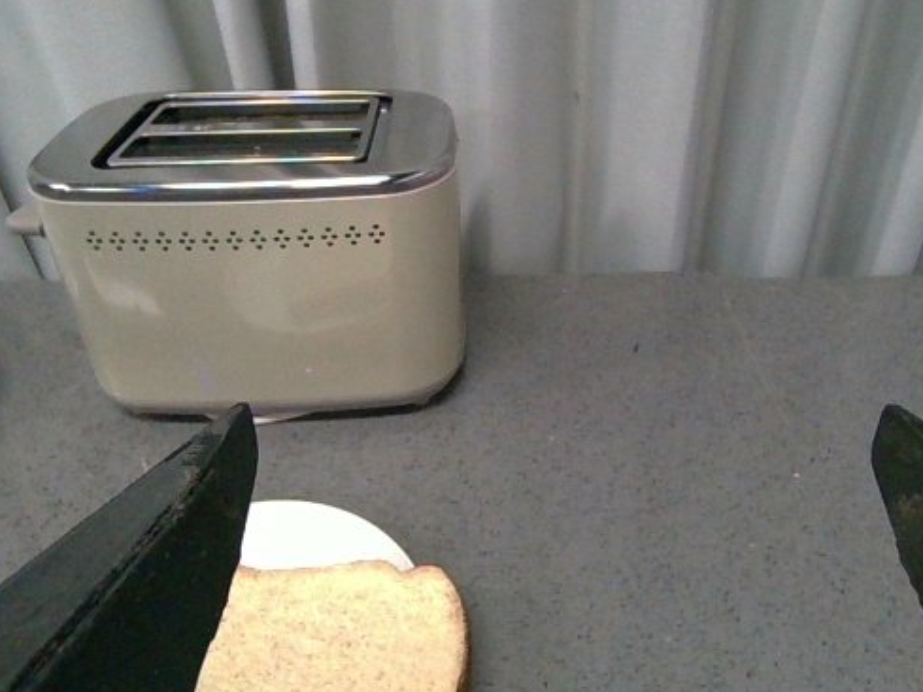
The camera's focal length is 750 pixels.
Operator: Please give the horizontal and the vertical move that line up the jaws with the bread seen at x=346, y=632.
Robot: left 7.6cm / down 26.2cm
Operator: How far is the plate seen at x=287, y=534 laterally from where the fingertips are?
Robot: left 12.1cm
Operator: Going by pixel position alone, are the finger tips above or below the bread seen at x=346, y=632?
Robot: above
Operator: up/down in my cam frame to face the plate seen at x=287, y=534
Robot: down
